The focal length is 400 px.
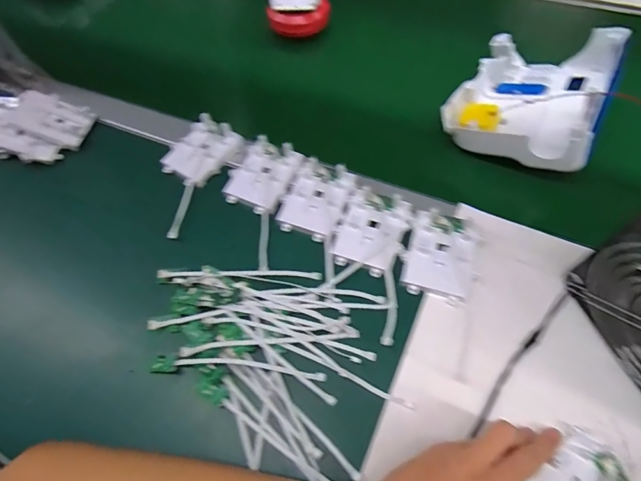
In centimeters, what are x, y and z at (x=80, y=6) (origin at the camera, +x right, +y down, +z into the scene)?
(-42.2, -41.3, 66.6)

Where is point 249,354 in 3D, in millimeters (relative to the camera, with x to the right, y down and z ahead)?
(-64, 102, 358)

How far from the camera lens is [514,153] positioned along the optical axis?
416 millimetres

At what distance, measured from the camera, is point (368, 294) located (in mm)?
382

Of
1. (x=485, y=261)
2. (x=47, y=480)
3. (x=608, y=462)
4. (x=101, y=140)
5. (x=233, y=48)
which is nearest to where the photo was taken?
(x=47, y=480)

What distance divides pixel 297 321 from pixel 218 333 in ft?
0.245

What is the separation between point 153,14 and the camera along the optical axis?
0.799 meters

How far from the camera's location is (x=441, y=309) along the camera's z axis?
14.64 inches

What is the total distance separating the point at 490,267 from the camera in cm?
38.2

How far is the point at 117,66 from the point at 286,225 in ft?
2.034

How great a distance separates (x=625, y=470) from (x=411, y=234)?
9.37 inches

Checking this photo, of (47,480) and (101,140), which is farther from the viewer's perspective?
(101,140)

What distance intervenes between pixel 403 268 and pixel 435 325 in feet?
0.196

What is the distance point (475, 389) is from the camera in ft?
1.120

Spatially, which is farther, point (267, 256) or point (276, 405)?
point (267, 256)

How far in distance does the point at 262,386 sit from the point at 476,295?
0.210m

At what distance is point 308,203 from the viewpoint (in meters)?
0.422

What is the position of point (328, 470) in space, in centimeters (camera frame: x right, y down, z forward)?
(0.6, 18.1, 31.8)

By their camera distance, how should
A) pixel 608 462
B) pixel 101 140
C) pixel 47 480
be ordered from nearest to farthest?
pixel 47 480
pixel 608 462
pixel 101 140

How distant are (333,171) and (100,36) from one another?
60.5 cm

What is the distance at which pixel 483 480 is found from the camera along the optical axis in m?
0.258

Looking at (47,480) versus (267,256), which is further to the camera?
(267,256)

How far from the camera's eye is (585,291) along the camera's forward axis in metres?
0.351
